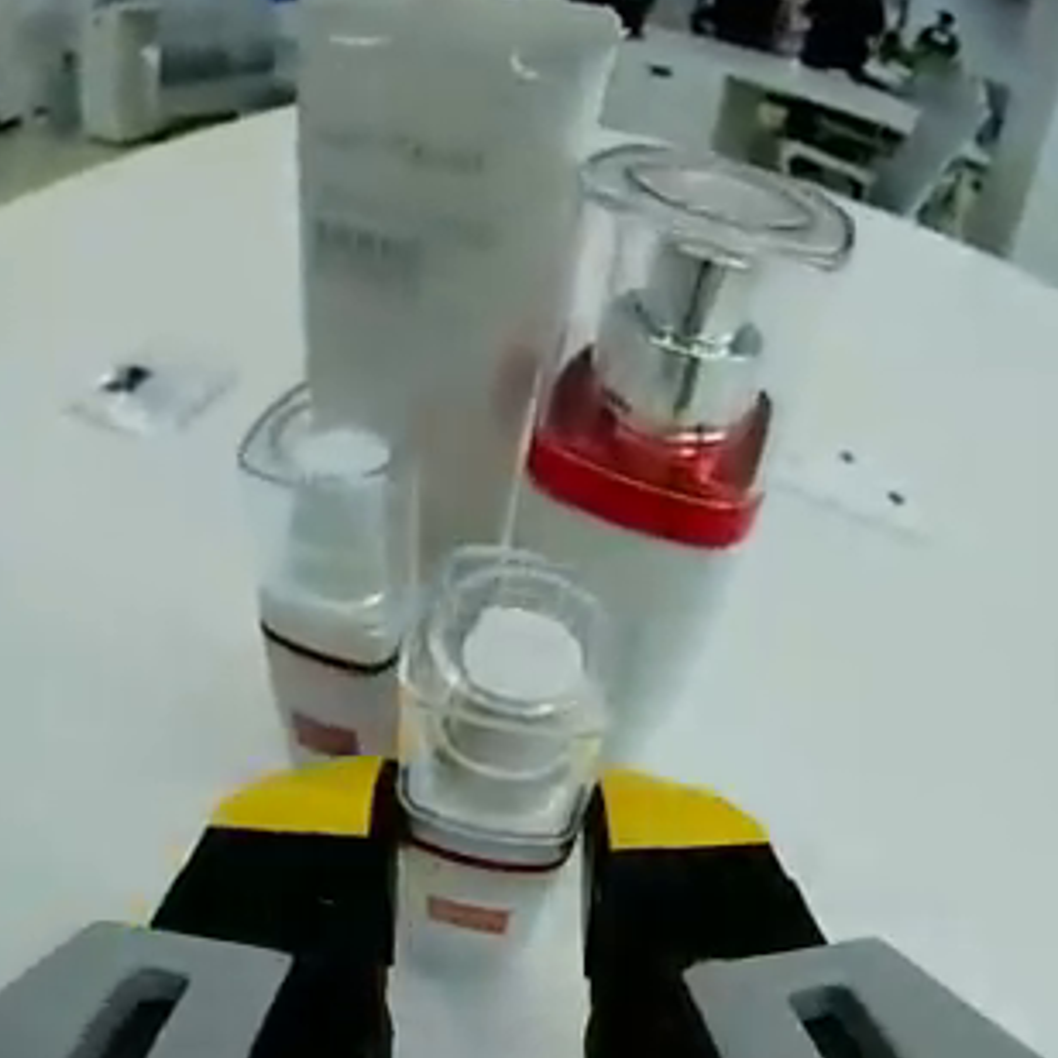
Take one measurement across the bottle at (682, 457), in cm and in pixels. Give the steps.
True span: about 3.7 cm
Edge pixels: (537, 407), (764, 486)
Apparent span = sqrt((764 - 537)^2 + (486 - 407)^2) = 240 px
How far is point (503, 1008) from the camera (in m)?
0.136
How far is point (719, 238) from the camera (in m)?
0.089
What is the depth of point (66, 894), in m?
0.140
